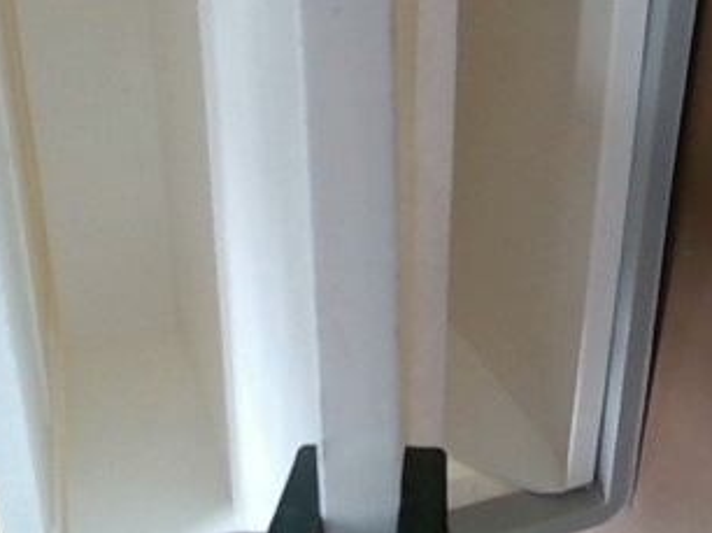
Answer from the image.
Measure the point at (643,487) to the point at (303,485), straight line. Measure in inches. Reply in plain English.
As the crow flies, the point at (643,487) to the point at (303,485) is 9.7 in.
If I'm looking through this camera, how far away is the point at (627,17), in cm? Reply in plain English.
Measured from the camera, the point at (627,17) is 28.0 cm away.
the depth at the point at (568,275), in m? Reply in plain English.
The camera is separated from the point at (568,275) by 0.338 m.
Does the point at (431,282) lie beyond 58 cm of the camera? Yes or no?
no
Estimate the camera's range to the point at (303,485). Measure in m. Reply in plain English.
Measured from the camera, the point at (303,485) is 0.148 m away.
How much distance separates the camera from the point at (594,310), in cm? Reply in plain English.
The z-distance from the camera to the point at (594,310) is 32.7 cm.
